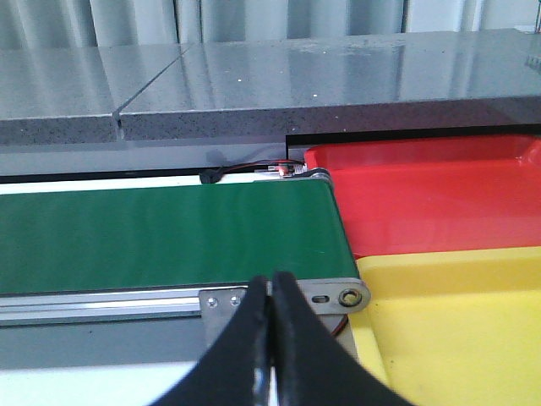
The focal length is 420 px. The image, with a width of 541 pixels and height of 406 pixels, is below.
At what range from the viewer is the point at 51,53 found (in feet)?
3.259

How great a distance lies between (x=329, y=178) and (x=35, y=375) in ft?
0.980

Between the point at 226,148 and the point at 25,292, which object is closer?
the point at 25,292

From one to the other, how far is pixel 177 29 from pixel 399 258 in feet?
3.210

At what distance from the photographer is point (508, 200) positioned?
0.497m

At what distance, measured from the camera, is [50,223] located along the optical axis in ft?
1.193

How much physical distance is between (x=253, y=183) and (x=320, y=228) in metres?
0.101

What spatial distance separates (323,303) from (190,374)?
224mm

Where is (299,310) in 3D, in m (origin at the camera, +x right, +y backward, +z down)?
(0.007, -0.090, 0.025)

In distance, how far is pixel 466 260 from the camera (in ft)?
1.151

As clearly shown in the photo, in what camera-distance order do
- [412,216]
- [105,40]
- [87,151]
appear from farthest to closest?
[105,40] → [87,151] → [412,216]

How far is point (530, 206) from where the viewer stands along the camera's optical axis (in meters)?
0.482

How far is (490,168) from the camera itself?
0.569 meters

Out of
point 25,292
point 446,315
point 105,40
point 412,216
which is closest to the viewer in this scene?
point 25,292

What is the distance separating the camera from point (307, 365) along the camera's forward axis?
71 millimetres

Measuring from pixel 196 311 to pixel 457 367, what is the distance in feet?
0.614

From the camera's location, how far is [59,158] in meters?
0.593

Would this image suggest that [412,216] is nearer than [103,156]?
Yes

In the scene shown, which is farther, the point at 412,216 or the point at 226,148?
the point at 226,148

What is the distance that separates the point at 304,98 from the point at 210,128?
137 mm

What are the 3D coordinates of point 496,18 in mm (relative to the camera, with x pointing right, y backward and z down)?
(588, -1080, -450)

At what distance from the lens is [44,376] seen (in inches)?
12.16

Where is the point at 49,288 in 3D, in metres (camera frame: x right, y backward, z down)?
(-0.149, -0.287, 0.065)
